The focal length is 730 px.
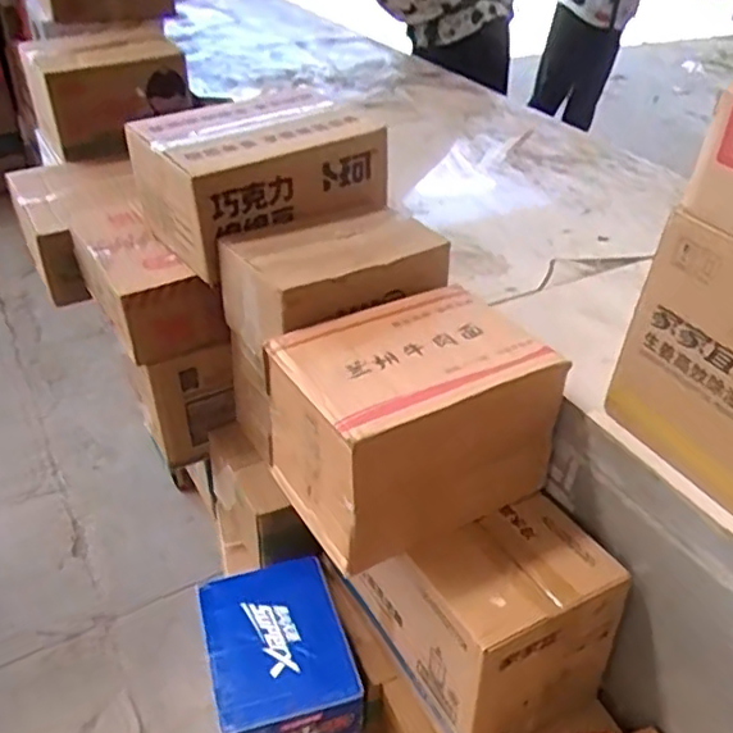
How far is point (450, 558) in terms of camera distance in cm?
103.9

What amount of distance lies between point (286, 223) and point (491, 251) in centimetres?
38.2

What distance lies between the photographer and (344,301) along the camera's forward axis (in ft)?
3.42

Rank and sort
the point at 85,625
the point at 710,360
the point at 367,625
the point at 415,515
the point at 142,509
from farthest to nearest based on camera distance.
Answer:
the point at 142,509
the point at 85,625
the point at 367,625
the point at 415,515
the point at 710,360

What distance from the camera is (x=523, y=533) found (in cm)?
100.2

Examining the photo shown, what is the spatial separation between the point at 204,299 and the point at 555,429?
22.96 inches

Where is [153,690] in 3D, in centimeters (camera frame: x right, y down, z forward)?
(-45.7, 69.4, 156.7)

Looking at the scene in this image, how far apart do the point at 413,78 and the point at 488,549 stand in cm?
164.2

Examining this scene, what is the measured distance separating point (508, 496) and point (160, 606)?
961mm

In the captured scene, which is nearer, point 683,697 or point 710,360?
point 710,360

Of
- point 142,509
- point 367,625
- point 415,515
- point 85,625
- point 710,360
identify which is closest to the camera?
point 710,360

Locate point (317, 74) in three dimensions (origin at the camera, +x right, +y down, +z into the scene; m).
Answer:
(-0.151, -0.892, 2.236)

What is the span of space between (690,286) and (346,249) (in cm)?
49.3

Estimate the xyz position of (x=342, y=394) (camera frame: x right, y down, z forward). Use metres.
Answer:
(-0.029, 0.033, 0.881)

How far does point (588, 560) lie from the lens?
3.097 feet

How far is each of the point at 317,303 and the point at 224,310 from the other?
0.21m

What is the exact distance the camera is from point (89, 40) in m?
1.50

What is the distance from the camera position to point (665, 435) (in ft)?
2.85

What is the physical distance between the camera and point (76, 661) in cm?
149.8

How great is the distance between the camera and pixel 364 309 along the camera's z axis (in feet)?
3.45

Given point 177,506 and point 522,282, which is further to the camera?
point 177,506

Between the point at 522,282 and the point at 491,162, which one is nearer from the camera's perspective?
the point at 522,282

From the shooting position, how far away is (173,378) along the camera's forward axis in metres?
1.26
